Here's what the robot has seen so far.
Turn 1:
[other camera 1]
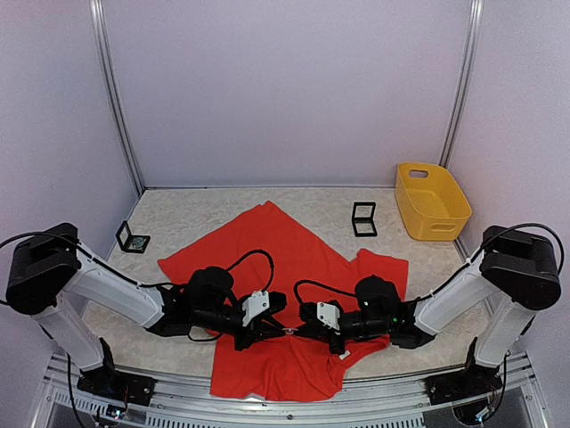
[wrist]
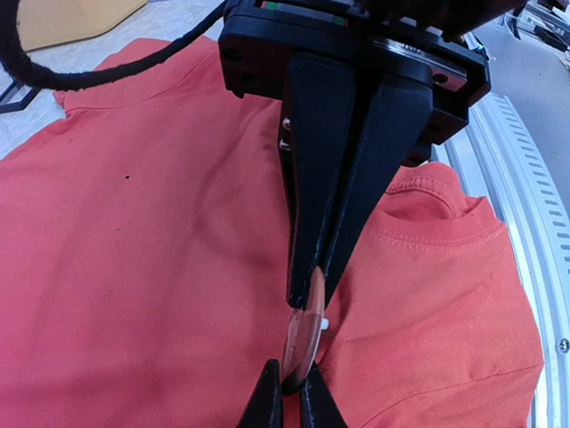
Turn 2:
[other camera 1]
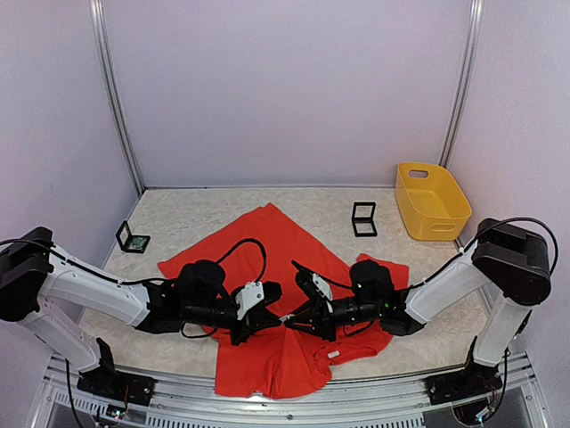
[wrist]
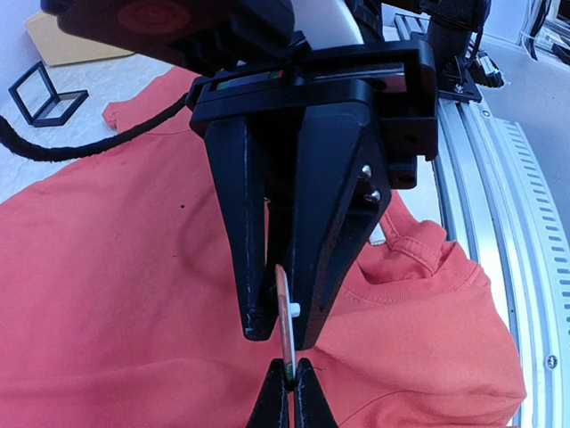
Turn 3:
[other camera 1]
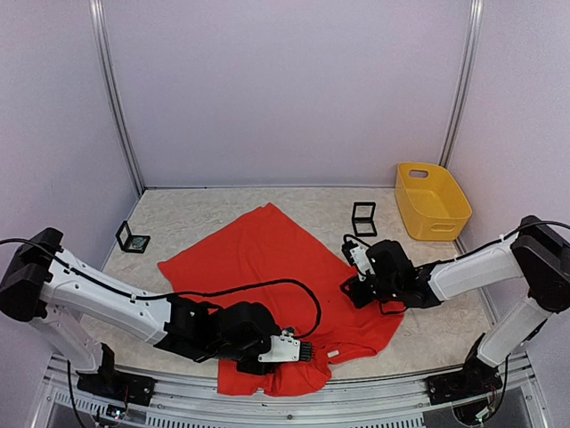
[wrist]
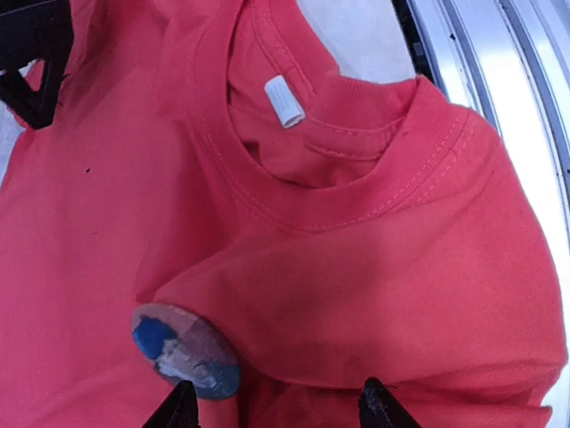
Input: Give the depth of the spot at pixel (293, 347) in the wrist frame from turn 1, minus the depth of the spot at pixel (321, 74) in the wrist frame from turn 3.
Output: -2.2 in
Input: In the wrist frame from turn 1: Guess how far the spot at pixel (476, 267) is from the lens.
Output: 6.5 in
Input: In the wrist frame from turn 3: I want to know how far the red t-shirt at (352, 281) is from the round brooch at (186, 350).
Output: 2.5 in
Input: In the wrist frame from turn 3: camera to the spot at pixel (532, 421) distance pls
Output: 3.3 in
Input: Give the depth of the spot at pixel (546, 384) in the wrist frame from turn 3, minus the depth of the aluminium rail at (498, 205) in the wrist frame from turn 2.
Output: -5.6 in
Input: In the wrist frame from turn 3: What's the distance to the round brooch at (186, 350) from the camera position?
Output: 4.5 in
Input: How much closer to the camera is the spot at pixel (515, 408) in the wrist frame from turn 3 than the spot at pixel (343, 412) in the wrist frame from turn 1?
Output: 1.6 in
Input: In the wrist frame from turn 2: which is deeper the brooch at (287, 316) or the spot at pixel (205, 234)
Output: The spot at pixel (205, 234)
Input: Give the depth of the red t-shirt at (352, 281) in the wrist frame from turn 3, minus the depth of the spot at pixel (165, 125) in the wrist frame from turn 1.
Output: -4.7 in
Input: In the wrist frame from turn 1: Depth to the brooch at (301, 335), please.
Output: 3.4 in
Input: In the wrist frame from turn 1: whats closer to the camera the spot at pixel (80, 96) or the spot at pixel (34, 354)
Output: The spot at pixel (34, 354)
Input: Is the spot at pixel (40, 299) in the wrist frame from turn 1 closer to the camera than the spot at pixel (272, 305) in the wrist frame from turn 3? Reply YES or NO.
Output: NO
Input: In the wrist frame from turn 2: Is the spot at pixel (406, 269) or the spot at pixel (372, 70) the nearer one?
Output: The spot at pixel (372, 70)
